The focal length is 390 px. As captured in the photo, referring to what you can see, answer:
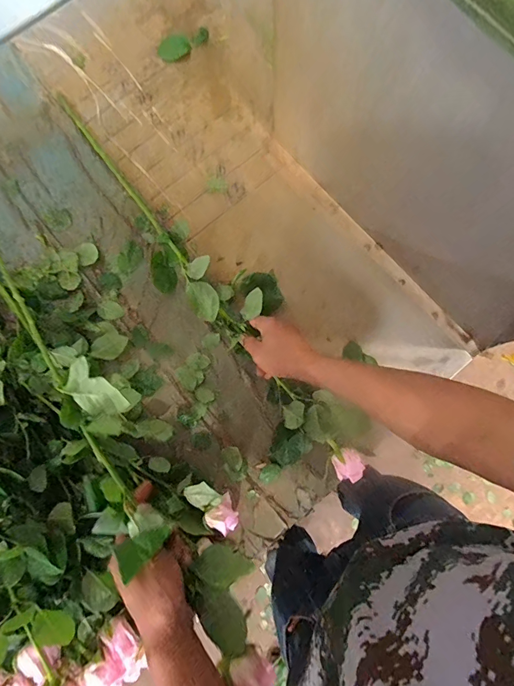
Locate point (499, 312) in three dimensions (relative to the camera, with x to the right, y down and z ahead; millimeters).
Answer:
(323, -41, 527)

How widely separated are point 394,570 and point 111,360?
470mm

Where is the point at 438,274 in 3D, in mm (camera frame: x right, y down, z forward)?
(268, -102, 583)

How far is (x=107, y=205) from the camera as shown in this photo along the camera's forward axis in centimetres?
67.6

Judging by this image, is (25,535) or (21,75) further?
(21,75)

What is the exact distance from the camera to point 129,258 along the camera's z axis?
25.70 inches

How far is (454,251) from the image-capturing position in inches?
20.60

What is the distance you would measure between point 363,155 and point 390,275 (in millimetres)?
199

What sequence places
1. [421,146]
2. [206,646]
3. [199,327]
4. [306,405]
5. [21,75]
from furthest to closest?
1. [21,75]
2. [199,327]
3. [306,405]
4. [421,146]
5. [206,646]

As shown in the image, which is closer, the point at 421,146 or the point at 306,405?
the point at 421,146

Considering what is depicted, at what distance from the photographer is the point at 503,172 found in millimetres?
387

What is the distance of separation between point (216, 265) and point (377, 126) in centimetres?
31.0

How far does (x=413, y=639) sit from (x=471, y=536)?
0.571 ft

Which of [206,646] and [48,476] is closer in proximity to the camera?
[206,646]

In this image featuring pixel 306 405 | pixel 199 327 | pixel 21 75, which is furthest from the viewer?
pixel 21 75

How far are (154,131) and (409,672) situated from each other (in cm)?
79.1

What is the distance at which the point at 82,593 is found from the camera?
0.464 metres

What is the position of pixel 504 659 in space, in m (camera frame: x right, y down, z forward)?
(0.148, 0.189, 0.236)

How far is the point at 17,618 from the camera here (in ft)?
1.473

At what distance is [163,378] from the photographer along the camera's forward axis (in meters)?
0.618

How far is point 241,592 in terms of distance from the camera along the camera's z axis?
1.178 meters

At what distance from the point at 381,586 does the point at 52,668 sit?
14.98 inches

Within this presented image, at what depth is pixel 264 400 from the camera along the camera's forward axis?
61.1 centimetres
